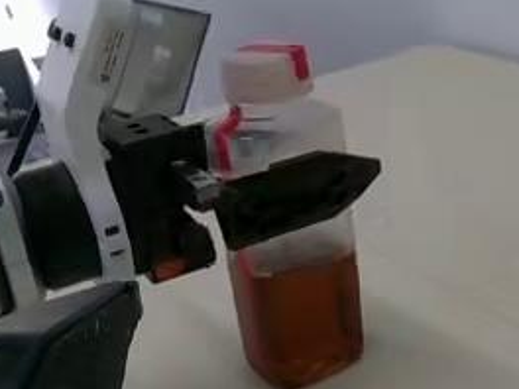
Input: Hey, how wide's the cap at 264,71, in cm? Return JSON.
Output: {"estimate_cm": 2.4}
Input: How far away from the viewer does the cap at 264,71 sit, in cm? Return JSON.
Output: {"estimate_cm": 29.9}
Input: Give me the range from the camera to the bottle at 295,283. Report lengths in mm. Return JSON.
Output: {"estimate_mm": 345}
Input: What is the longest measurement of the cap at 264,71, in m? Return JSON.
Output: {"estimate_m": 0.034}
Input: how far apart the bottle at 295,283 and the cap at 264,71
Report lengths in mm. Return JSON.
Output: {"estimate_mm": 97}
